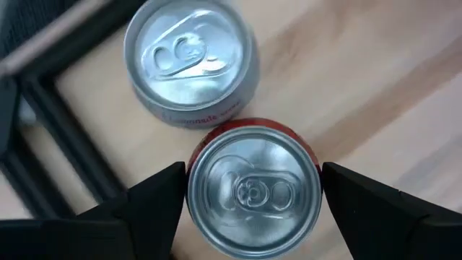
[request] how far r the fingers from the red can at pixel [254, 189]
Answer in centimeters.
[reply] About 1.6 centimetres.
